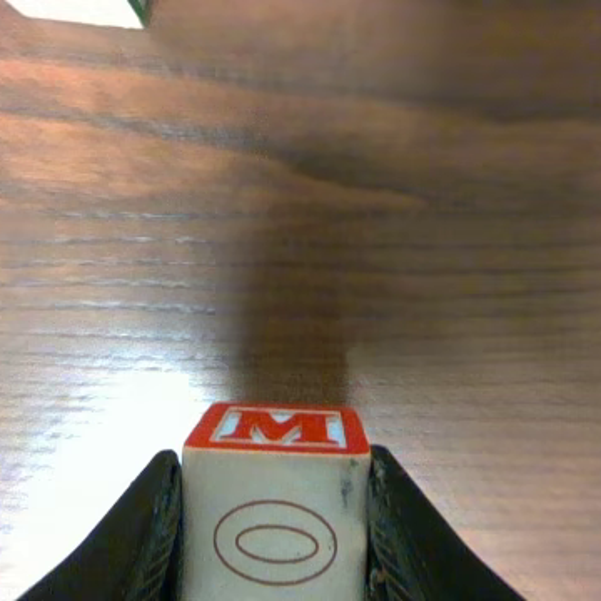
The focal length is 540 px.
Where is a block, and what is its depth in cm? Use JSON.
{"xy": [274, 458], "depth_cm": 8.4}
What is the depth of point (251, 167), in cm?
13.1
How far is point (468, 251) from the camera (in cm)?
12.9
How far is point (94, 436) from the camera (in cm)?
13.7
